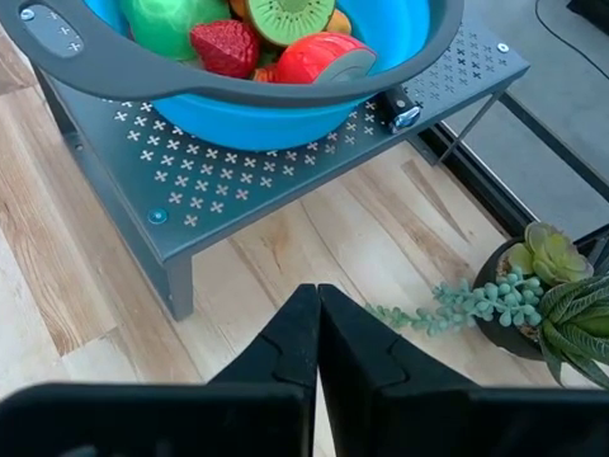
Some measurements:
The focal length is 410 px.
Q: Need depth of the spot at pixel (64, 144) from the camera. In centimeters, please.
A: I'd estimate 37.0 cm.
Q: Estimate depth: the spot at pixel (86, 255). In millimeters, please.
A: 328 mm.
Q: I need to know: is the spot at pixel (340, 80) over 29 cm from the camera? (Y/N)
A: N
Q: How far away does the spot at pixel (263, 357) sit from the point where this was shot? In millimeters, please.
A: Around 66 mm.
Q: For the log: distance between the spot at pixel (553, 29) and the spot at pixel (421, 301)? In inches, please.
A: I'd say 99.8 in.
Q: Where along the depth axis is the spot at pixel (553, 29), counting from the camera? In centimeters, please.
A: Roughly 228.3 cm.
